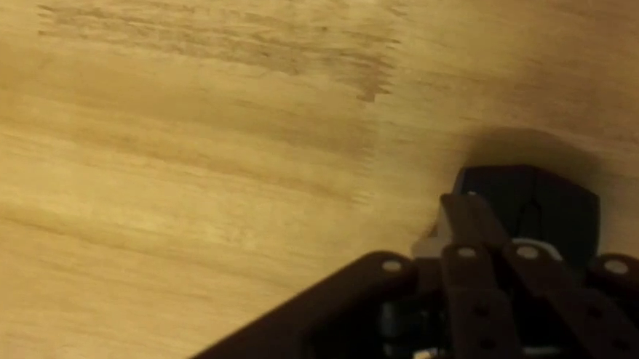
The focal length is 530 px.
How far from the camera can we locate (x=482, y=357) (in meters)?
0.08

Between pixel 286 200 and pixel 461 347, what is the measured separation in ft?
0.48

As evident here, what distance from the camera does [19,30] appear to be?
21.6cm

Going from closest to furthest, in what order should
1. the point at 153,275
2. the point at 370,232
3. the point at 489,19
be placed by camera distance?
the point at 489,19 → the point at 370,232 → the point at 153,275

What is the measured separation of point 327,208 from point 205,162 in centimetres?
5.4

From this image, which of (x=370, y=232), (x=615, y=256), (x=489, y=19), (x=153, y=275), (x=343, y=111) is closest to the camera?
(x=615, y=256)

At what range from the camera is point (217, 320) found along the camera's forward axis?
26.2 centimetres

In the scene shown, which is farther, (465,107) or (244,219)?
(244,219)

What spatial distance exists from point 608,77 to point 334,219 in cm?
11.9

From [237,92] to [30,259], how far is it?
137mm

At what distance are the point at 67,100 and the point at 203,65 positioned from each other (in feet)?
0.20

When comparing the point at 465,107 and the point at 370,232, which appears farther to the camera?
the point at 370,232

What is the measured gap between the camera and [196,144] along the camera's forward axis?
0.22m

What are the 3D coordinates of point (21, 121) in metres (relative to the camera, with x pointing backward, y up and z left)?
(-0.233, 0.024, 0.123)

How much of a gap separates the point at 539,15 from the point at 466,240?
0.312ft

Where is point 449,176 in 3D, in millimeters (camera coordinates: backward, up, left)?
(-210, 1, -52)

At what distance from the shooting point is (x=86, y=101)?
224mm

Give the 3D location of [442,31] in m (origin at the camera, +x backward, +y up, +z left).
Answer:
(-0.187, 0.053, -0.044)

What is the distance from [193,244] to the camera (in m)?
0.24

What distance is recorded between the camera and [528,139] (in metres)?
0.20

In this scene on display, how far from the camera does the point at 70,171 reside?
23.9 centimetres

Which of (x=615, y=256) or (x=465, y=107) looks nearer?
(x=615, y=256)

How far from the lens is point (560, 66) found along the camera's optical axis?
18.4cm
